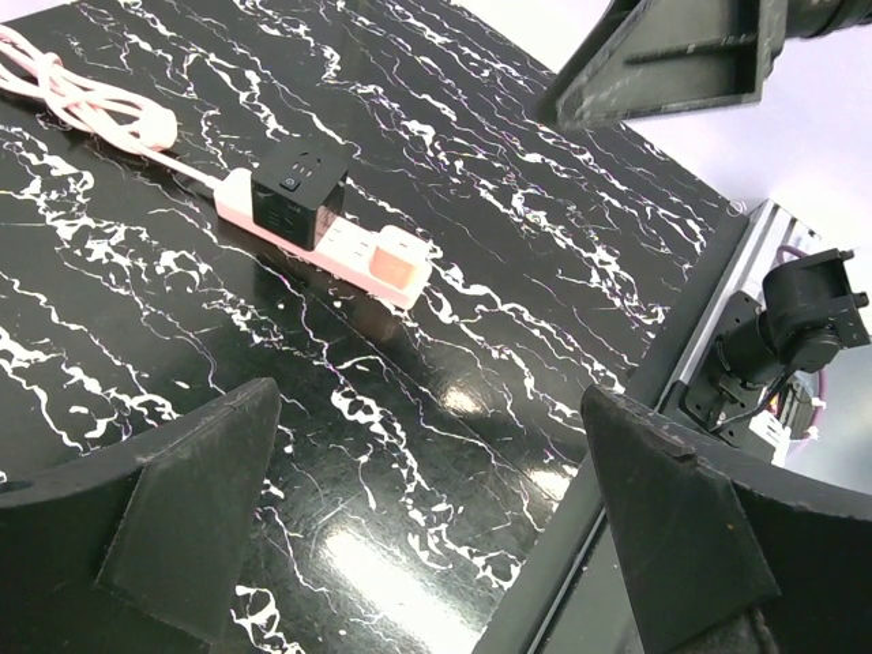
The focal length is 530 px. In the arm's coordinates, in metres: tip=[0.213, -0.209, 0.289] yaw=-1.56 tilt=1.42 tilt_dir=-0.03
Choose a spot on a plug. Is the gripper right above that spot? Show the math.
Plug: at (297, 187)
Where the gripper would land: (330, 553)
Offset right in the image ≈ -0.063 m
Offset up in the image ≈ 0.250 m
Image right, in the arm's axes = (cos(yaw), sin(yaw)) = (cos(-1.56), sin(-1.56)) = (0.011, -1.000)
Image up, in the arm's axes = (-sin(yaw), cos(yaw)) = (1.000, 0.011)
Move = offset right × image right + offset up × image up = -0.063 × (0.011, -1.000) + 0.250 × (1.000, 0.011) = (0.249, 0.066) m
Goal = tip + move = (0.213, -0.209) + (0.249, 0.066) = (0.462, -0.143) m
Length of the move = √(0.249² + 0.066²) = 0.258 m
Lined up (within 0.02 m)? 0.258 ≥ 0.02, so no
